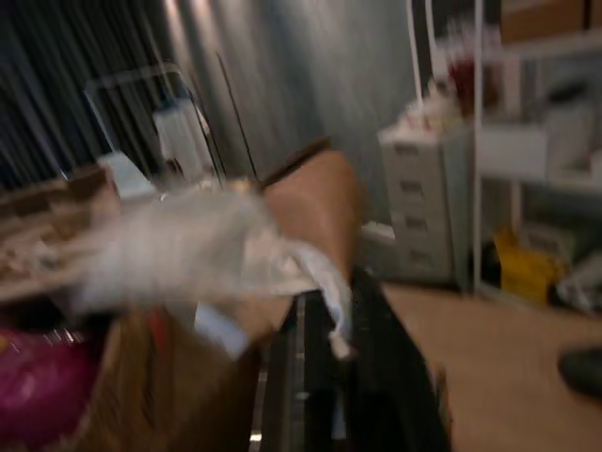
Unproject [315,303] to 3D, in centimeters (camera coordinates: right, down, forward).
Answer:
(0.3, 1.7, 7.8)

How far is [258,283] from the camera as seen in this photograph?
0.092 metres

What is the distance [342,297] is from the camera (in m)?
0.079

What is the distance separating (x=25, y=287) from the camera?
0.378 m

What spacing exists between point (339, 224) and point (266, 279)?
0.023 meters

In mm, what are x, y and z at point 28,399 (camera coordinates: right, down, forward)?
(-227, 151, 317)

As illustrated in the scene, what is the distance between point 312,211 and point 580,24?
1164 millimetres

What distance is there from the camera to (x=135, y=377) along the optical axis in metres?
0.362

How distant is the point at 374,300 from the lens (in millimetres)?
77

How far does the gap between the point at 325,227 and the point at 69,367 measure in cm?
36.8

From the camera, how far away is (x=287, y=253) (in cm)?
9.5

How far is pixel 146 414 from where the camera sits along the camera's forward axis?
356 millimetres

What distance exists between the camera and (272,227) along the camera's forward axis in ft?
0.322

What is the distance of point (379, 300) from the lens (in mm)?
77

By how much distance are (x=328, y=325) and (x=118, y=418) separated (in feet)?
1.049

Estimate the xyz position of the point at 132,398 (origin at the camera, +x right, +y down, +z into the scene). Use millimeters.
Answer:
(-152, 162, 342)

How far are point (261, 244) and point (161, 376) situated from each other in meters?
0.383
